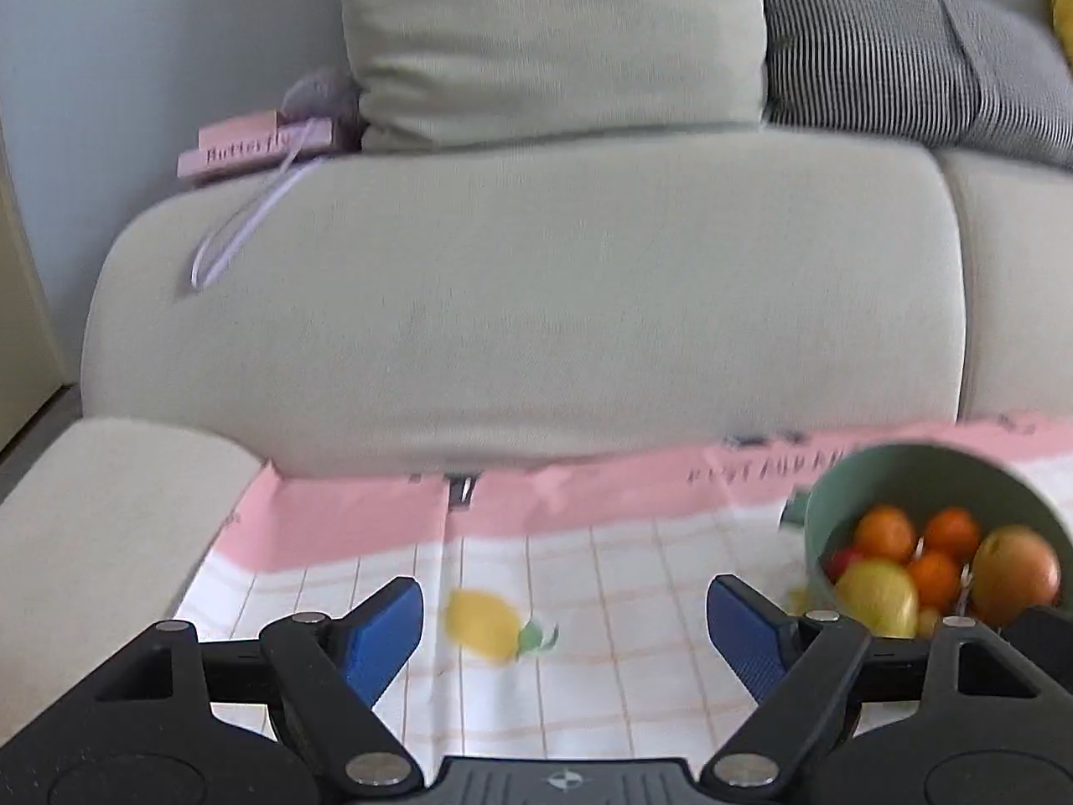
The physical width of the beige sofa backrest at 558,300 comes out to 29.2 centimeters.
